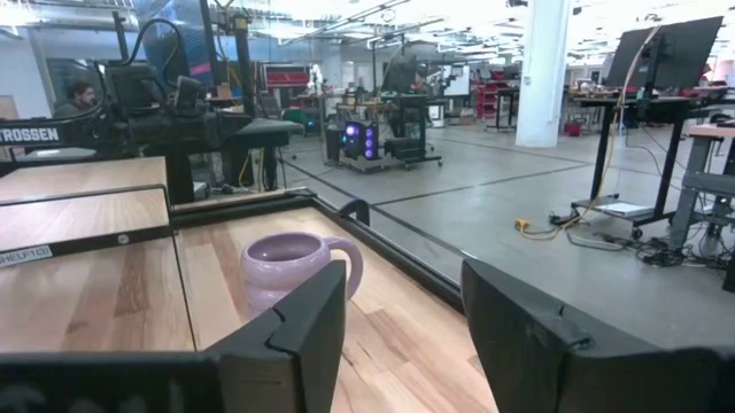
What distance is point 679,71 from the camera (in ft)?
7.99

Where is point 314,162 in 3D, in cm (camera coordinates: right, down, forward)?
(-78.6, -66.5, 544.8)

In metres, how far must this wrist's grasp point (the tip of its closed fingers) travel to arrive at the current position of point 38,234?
0.31

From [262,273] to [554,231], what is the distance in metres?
2.96

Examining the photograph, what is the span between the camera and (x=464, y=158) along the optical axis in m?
5.30

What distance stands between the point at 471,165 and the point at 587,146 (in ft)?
6.76

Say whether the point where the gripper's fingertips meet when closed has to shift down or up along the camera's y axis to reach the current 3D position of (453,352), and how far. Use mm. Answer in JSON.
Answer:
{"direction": "down", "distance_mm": 127}

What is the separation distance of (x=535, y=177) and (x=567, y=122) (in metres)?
2.65

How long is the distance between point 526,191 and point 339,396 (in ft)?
12.90

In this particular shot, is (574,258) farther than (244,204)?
Yes

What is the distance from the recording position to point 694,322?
5.740 ft

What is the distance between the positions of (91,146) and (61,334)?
1.162 feet

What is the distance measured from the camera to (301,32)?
5.12 meters

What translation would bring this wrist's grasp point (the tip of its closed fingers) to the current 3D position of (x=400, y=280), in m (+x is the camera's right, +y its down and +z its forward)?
(0.034, 0.081, 0.404)

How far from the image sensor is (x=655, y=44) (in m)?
2.50

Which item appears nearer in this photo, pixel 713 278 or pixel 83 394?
pixel 83 394

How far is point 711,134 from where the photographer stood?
2014 mm

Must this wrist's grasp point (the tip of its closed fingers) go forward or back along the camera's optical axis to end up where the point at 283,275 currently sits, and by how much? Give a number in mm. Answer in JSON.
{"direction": "forward", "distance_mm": 224}

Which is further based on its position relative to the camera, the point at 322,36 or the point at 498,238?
the point at 322,36

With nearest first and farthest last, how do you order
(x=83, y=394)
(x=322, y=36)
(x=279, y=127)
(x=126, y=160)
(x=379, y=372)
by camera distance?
(x=83, y=394) < (x=379, y=372) < (x=126, y=160) < (x=279, y=127) < (x=322, y=36)

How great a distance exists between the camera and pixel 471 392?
0.32m

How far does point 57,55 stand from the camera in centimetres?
424.6

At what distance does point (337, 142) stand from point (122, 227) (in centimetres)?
497.4

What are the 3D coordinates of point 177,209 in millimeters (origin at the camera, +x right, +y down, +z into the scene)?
(-401, 3, 781)

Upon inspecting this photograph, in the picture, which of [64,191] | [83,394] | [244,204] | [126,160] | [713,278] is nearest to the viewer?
[83,394]

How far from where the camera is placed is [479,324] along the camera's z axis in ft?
0.30

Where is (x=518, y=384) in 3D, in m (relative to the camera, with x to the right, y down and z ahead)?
(0.030, 0.035, 0.074)
